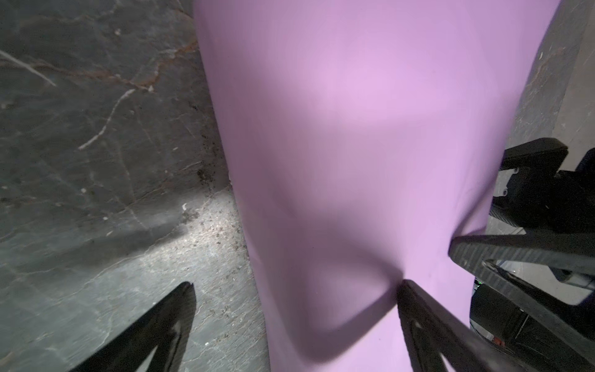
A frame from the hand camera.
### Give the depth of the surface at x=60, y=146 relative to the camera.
8.6 centimeters

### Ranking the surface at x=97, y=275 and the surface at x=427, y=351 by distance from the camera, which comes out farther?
the surface at x=97, y=275

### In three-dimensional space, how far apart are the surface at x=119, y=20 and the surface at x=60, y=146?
5.4 centimeters

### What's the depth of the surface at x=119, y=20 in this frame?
8.5 centimeters

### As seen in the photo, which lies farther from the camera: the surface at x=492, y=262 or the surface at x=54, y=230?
the surface at x=492, y=262

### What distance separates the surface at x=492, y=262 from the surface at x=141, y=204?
18.7 centimeters

